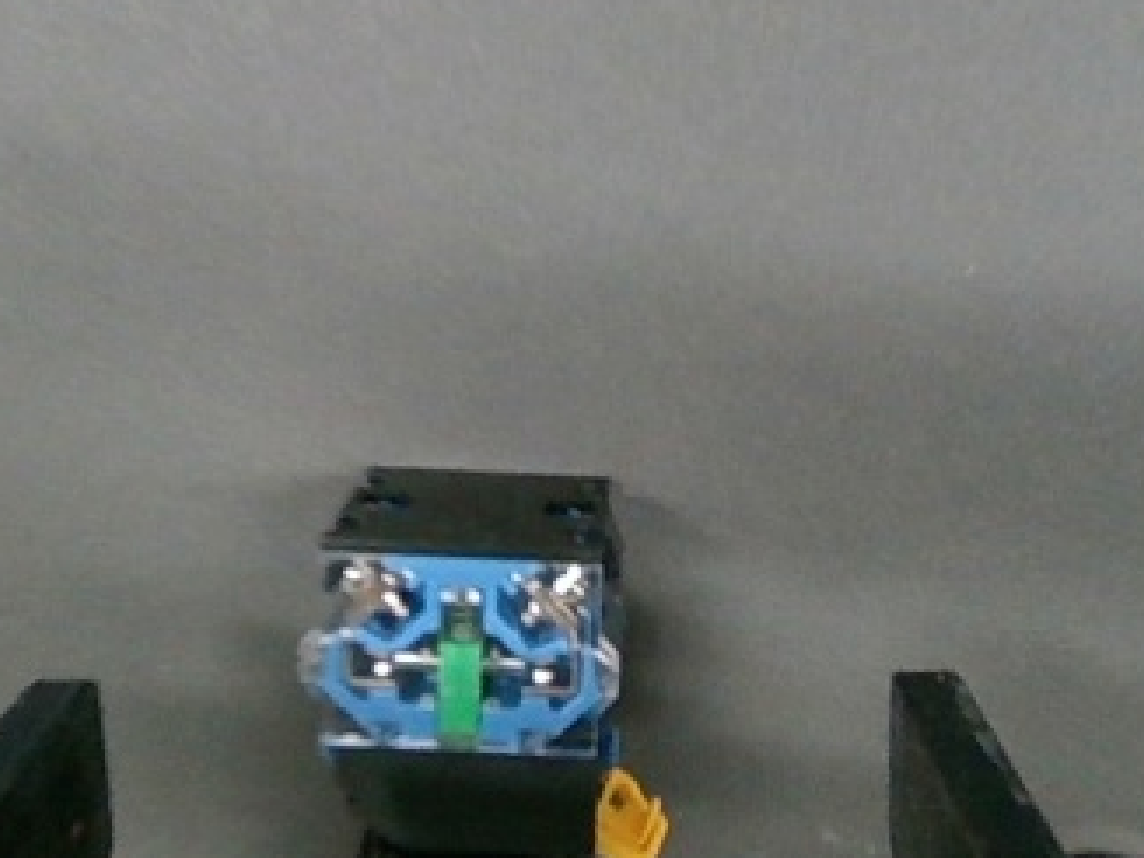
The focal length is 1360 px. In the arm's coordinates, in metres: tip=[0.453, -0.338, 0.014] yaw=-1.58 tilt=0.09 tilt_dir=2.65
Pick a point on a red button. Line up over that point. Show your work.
Red button: pixel (463, 712)
Spot straight below the gripper: (502, 766)
Offset right in the picture ≈ -0.004 m
Offset up in the picture ≈ 0.010 m
Picture right, in the arm's axes = (cos(yaw), sin(yaw)) = (cos(-1.58), sin(-1.58)) = (-0.009, -1.000)
Picture up, in the arm's axes = (-sin(yaw), cos(yaw)) = (1.000, -0.009)
Move = offset right · picture right + offset up · picture up = -0.004 · (-0.009, -1.000) + 0.010 · (1.000, -0.009) = (0.010, 0.004) m
Goal = tip + move = (0.453, -0.338) + (0.010, 0.004) = (0.463, -0.334) m
Distance to move = √(0.010² + 0.004²) = 0.011 m
Lined up to begin with (within 0.02 m)? 0.011 < 0.02, so yes
